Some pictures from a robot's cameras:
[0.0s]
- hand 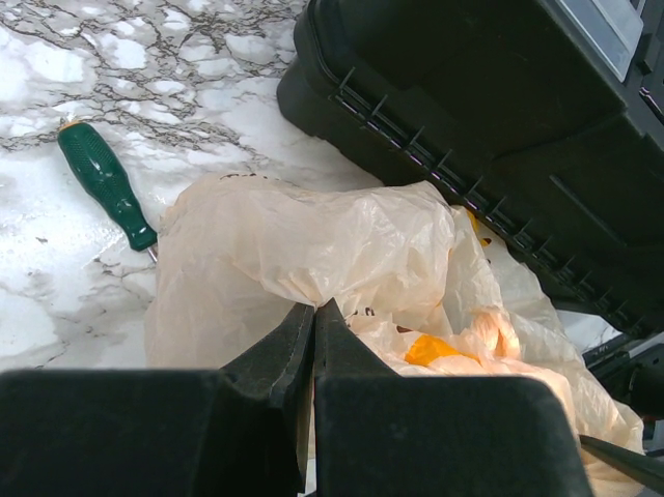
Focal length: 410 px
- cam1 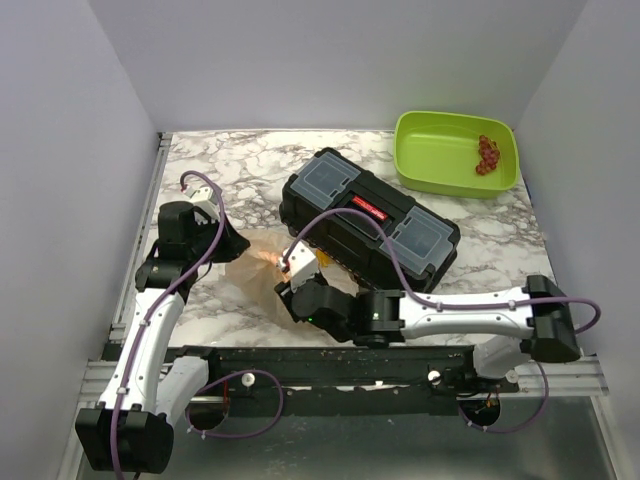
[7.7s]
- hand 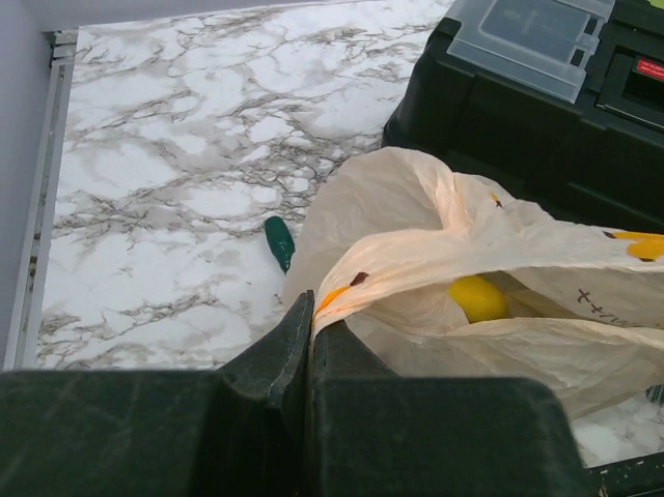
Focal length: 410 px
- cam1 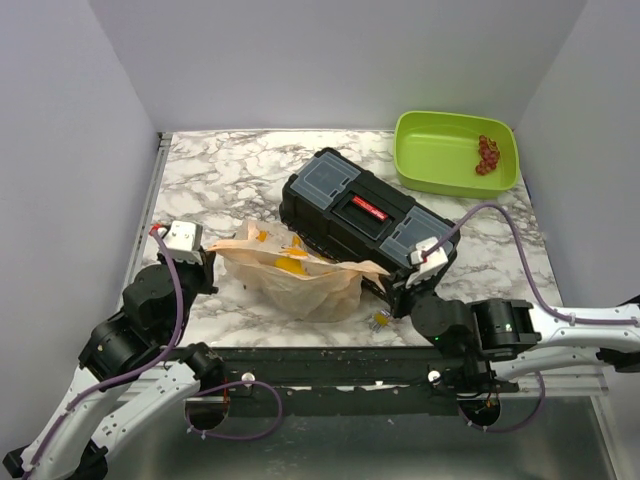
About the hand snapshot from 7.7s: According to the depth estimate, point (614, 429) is 39.1 cm from the camera.
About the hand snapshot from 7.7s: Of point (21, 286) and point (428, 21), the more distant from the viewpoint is point (428, 21).
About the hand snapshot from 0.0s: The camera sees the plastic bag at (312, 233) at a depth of 15.4 cm.
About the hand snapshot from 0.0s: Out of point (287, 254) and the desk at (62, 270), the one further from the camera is the desk at (62, 270).
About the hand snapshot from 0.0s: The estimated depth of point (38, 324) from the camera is 25.2 cm.
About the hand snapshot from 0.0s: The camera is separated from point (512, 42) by 18.5 cm.
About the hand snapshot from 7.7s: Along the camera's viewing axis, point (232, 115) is 54.6 cm out.
